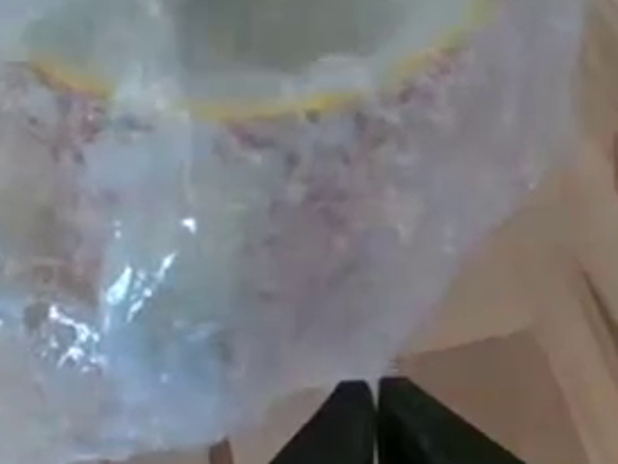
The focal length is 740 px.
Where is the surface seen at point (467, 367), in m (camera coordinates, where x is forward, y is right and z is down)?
(0.191, 0.042, 0.036)

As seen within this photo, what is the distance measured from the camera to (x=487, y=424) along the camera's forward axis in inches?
7.22

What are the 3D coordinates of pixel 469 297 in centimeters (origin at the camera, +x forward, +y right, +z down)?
(20.1, 4.4, 1.8)

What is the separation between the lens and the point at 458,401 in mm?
186

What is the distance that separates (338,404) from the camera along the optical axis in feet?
0.298

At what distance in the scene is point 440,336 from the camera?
194 mm

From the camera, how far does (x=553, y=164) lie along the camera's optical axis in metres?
0.227

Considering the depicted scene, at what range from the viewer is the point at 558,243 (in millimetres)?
213

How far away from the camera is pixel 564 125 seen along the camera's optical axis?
23.5cm

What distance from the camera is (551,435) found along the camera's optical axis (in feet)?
0.604

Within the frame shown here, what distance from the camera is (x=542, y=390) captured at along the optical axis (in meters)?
0.190

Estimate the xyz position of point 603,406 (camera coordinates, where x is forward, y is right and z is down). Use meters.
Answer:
(0.189, 0.078, 0.046)
